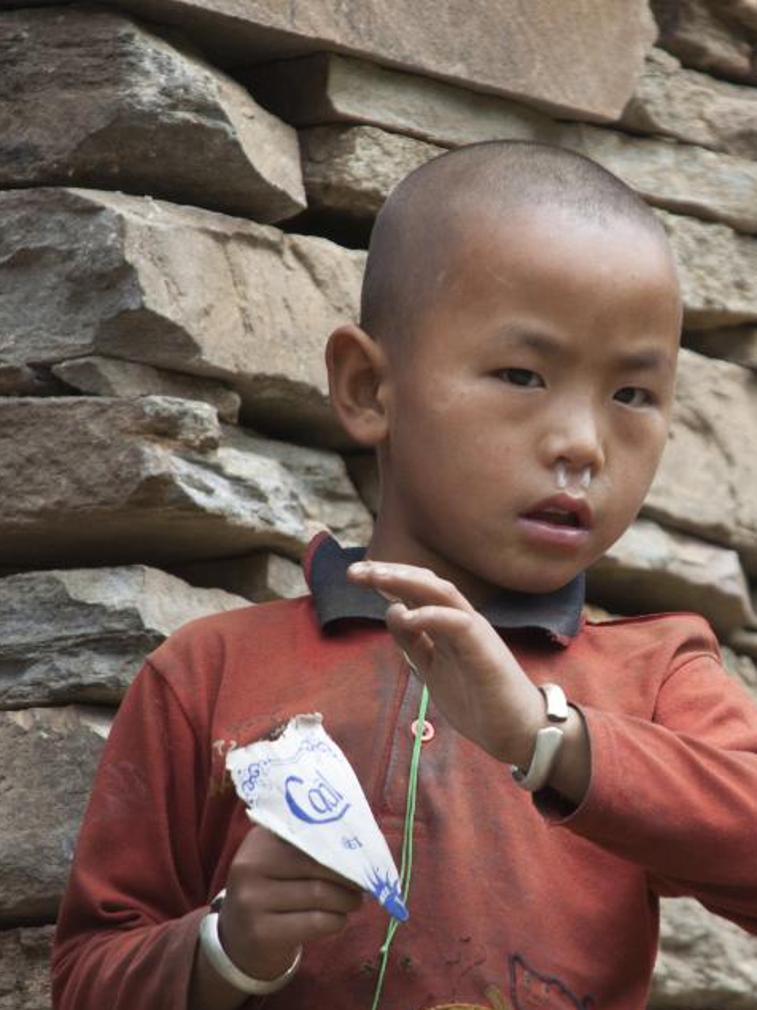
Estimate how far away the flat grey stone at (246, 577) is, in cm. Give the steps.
Opposite edges: (183, 579), (299, 562)
Physical span ~ 13.5 cm
Span in pixels = sqrt((299 - 183)**2 + (579 - 562)**2) = 117 px
Focal length ~ 4760 px
Depth = focal length * physical span / span in pixels = 4760 * 13.5 / 117 = 549.2 cm
